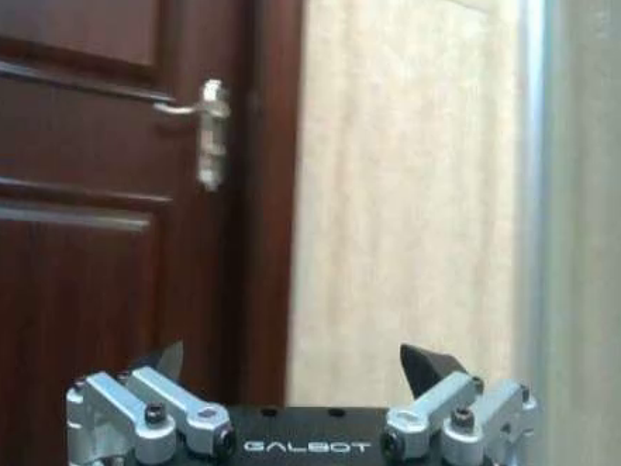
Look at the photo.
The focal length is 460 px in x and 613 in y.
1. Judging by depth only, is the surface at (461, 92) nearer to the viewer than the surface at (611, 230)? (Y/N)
Y
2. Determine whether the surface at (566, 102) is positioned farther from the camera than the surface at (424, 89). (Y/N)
Y
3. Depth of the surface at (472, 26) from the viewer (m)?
0.923
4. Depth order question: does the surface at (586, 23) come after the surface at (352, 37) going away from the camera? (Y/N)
Y
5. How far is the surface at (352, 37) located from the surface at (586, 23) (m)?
0.559
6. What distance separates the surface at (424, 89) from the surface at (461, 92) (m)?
0.085
